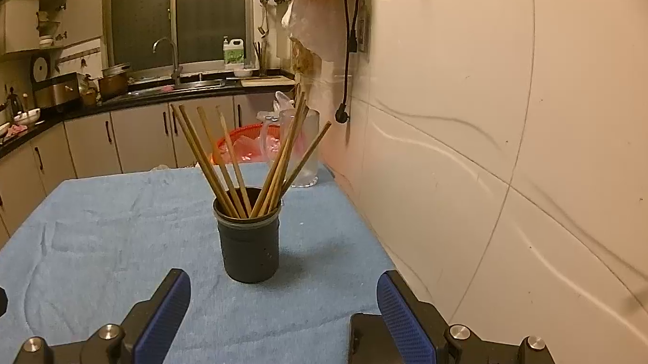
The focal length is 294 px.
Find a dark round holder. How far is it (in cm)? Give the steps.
Location: (250, 243)
Endpoints: (220, 240), (278, 242)
Size in pixels = √((278 − 220)² + (242 − 240)²) = 58 px
True size ≈ 7.0 cm
Depth = focal length × true size / size in pixels = 294 × 7.0 / 58 = 35.5 cm
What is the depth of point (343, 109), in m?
0.77
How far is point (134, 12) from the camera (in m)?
1.68
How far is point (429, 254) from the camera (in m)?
0.45
